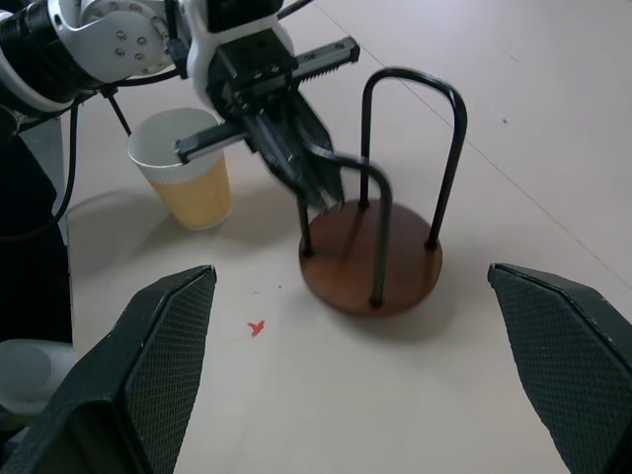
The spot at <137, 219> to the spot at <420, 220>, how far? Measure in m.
About 0.252 m

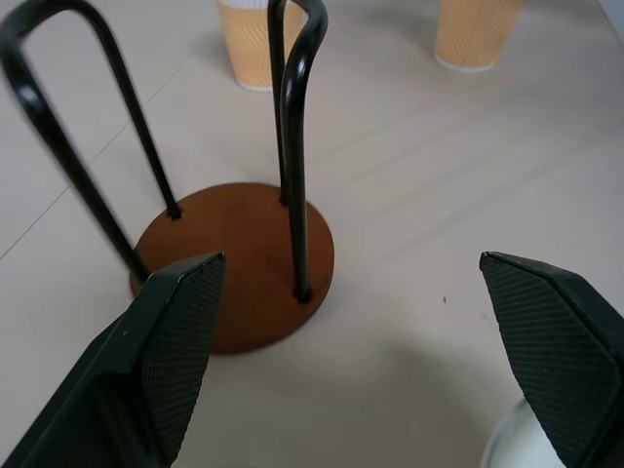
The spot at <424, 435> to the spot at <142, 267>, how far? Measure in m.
About 0.131 m

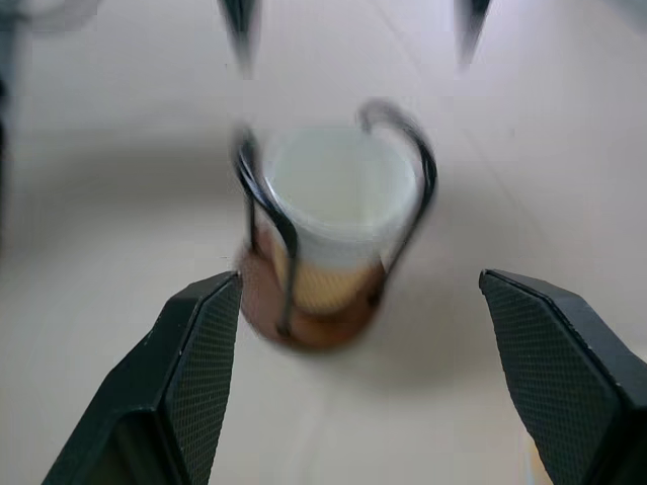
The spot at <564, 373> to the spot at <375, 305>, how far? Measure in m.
About 0.207 m

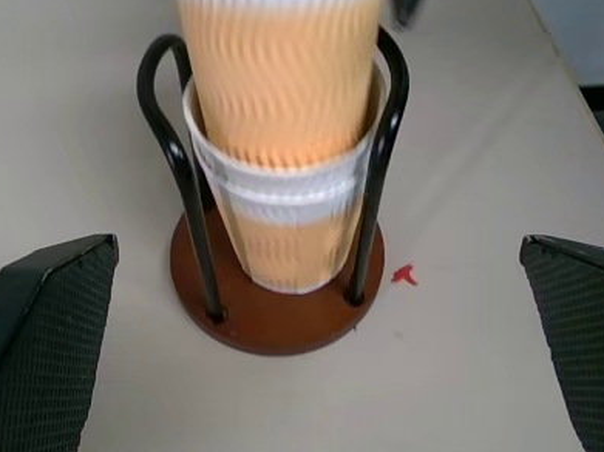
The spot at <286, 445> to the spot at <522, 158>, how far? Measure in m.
About 0.197 m

